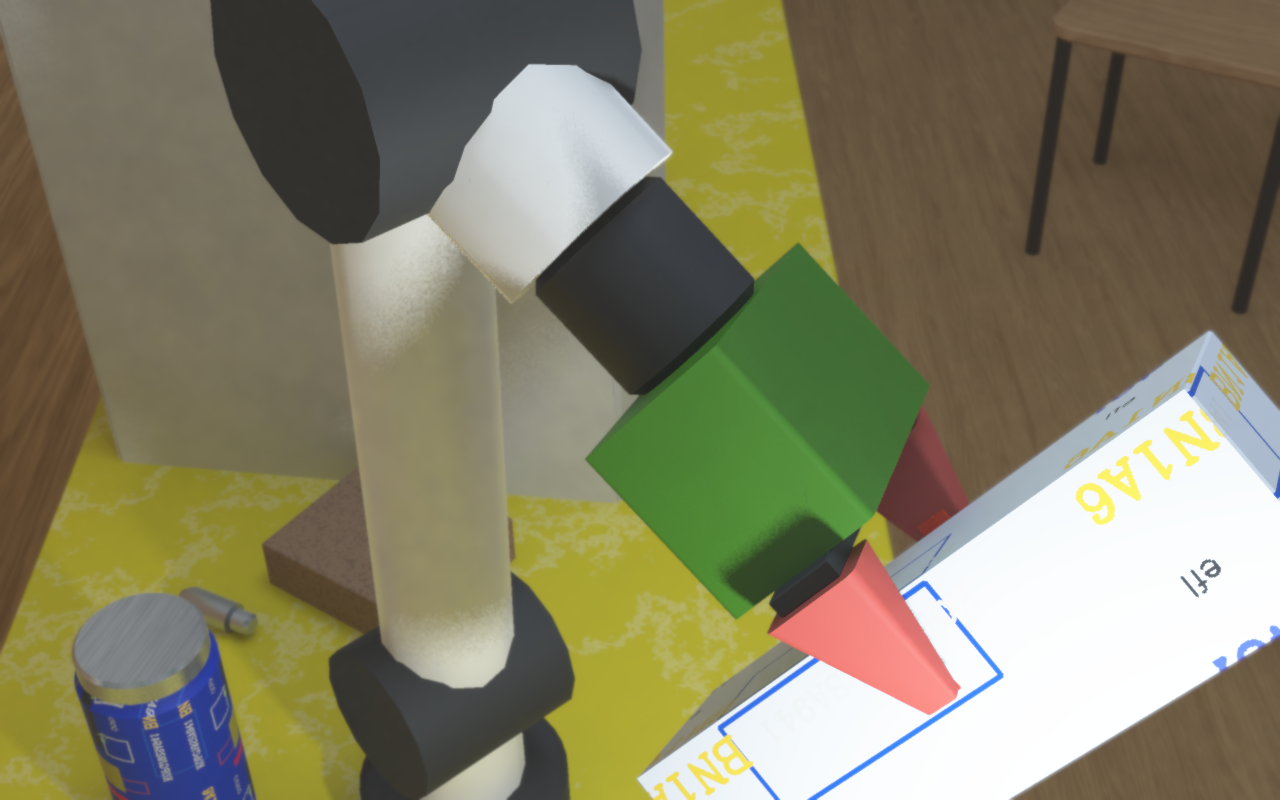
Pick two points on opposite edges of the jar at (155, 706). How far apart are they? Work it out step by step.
True span ~ 6.8 cm
Endpoints: (87, 724), (228, 688)
Span in the image = sqrt((228 - 87)**2 + (724 - 688)**2) = 146 px
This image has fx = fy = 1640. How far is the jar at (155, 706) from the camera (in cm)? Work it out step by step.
Distance from the camera = focal length * true span / span in the image = 1640 * 6.8 / 146 = 76.4 cm
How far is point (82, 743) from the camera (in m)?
0.939
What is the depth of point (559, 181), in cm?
45.1
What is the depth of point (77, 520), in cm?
108.9
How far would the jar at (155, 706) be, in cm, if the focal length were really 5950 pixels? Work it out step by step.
Distance from the camera = focal length * true span / span in the image = 5950 * 6.8 / 146 = 277.1 cm
